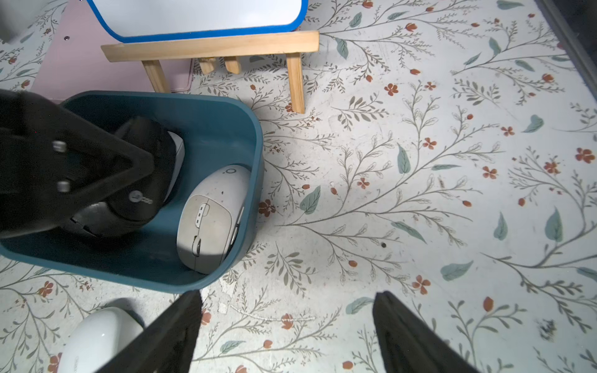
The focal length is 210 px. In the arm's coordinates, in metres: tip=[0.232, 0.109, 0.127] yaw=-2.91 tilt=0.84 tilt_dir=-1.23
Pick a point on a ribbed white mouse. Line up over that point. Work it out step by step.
Ribbed white mouse: at (214, 206)
Spot straight below the gripper: (304, 285)
Error right in the image ≈ -0.080 m
Error up in the image ≈ 0.064 m
Image right, in the arm's axes = (cos(yaw), sin(yaw)) = (cos(-2.91), sin(-2.91)) = (-0.973, -0.230)
Image up, in the arm's axes = (-sin(yaw), cos(yaw)) = (0.230, -0.973)
Move = error right * image right + error up * image up = -0.080 * (-0.973, -0.230) + 0.064 * (0.230, -0.973) = (0.093, -0.044) m
New position = tip + move = (0.232, 0.109) + (0.093, -0.044) = (0.325, 0.065) m
Length of the move = sqrt(0.093^2 + (-0.044)^2) = 0.103 m
Lined up before the move (within 0.02 m)? 0.103 >= 0.02, so no
